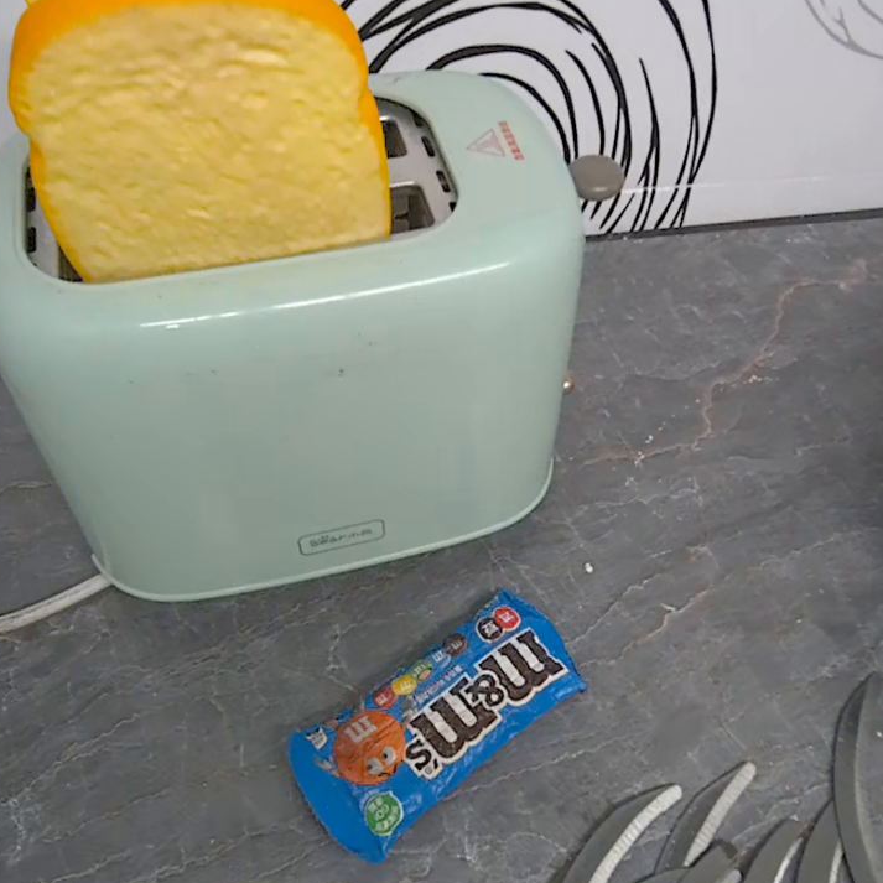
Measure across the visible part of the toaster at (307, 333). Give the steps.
True size ≈ 20.5 cm
Opposite edges: (7, 385), (577, 287)
Size in pixels = √((577 - 7)² + (385 - 287)²) = 578 px
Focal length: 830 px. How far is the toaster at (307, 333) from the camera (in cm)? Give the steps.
Distance = focal length · true size / size in pixels = 830 · 20.5 / 578 = 29.4 cm
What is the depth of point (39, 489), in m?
0.428
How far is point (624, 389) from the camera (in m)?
0.481
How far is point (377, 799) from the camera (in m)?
0.339
